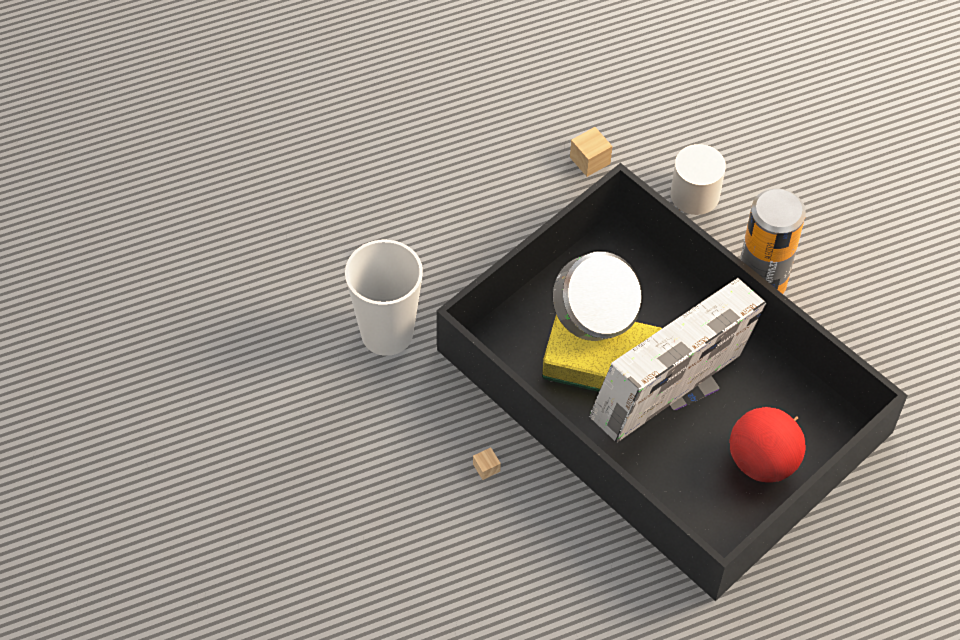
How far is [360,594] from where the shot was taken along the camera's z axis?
72.61 inches

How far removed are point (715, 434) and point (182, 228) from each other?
1.953 feet

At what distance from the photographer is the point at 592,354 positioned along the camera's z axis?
6.368 feet

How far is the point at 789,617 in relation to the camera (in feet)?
6.027

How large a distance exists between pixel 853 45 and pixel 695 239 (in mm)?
371

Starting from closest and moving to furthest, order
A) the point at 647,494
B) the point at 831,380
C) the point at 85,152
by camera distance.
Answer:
the point at 647,494 < the point at 831,380 < the point at 85,152

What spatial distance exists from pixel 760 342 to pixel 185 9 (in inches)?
29.73

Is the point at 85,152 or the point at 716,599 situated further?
the point at 85,152

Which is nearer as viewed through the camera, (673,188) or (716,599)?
(716,599)

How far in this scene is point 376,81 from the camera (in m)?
2.168

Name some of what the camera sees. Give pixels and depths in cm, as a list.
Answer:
- cylinder [697,179]: 203.6 cm
- box [676,359]: 184.0 cm

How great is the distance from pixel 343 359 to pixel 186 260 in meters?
0.205

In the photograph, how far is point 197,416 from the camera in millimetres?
1943

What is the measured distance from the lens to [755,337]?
78.55 inches

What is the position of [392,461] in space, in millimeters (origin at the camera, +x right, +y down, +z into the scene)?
(-85, 138, 1919)

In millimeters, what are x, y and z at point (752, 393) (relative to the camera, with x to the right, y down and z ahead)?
(271, 73, 1961)

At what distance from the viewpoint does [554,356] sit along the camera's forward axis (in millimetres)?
1939

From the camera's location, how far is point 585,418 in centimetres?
194.3
